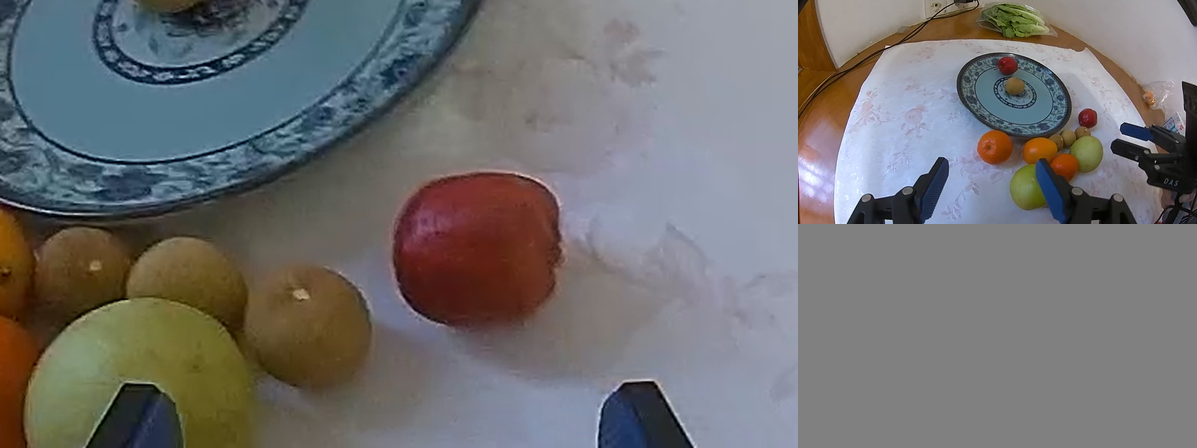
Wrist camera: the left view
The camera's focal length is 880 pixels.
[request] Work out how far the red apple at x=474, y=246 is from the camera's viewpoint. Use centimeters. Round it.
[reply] 16 centimeters.
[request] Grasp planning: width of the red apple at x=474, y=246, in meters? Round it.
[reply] 0.03 meters.
